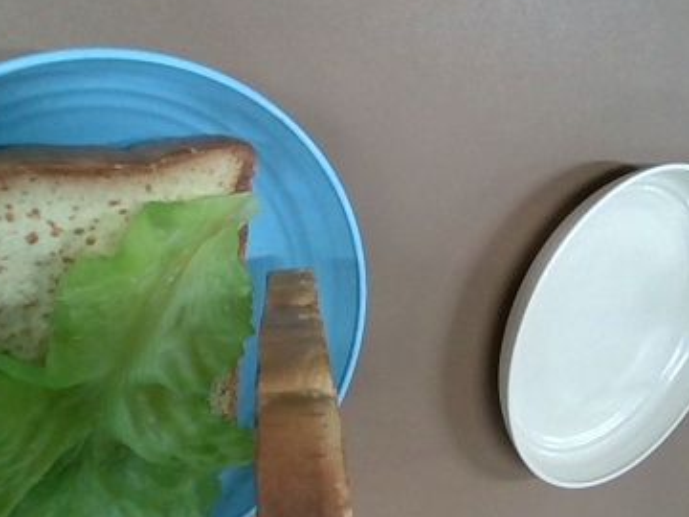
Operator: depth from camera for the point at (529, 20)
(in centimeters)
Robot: 34.8
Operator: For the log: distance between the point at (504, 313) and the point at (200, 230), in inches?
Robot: 8.0
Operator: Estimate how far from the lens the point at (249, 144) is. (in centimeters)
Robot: 27.2
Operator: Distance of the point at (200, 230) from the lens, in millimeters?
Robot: 248
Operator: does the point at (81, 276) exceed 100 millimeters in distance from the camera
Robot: Yep.
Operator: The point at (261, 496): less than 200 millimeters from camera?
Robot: Yep.
